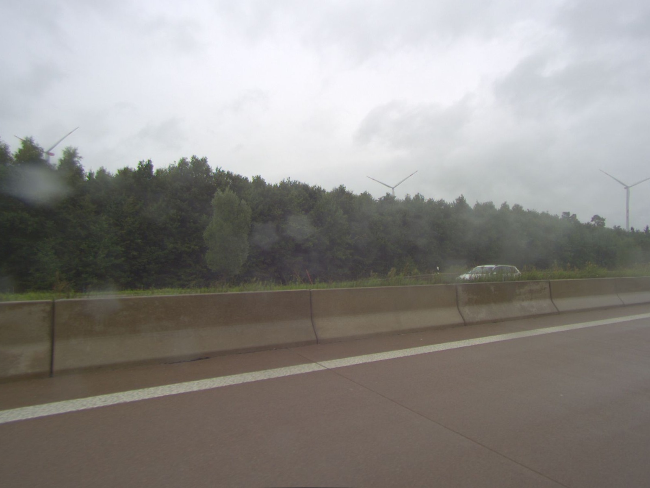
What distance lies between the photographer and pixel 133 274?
4802cm

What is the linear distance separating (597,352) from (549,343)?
2.07 ft

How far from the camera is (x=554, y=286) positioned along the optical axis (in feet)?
34.5

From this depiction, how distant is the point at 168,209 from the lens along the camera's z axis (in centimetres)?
5182

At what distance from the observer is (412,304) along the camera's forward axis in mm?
7727

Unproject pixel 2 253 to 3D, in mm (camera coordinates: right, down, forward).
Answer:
(-35952, 1033, 43329)

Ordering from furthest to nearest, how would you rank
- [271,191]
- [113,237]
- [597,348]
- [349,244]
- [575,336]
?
[349,244]
[271,191]
[113,237]
[575,336]
[597,348]

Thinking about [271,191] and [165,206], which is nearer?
[165,206]

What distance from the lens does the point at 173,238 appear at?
2014 inches

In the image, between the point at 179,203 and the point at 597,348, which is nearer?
the point at 597,348

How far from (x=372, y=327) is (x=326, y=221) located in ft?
180

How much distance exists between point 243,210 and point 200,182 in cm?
1936

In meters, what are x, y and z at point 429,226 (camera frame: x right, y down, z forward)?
(19.74, -3.25, 76.58)

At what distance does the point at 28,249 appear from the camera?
42391 mm

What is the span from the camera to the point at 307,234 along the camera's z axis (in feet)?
187

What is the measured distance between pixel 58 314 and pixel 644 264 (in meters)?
20.7

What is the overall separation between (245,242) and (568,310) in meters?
31.6

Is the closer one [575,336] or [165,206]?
[575,336]

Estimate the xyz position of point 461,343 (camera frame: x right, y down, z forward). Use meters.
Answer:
(2.19, 1.53, 6.49)

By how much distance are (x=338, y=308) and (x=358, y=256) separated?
58.8 m

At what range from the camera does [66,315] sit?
4.61 meters

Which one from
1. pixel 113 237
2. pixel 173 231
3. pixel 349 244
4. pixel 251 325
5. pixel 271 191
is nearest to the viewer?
pixel 251 325

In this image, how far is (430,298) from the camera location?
314 inches
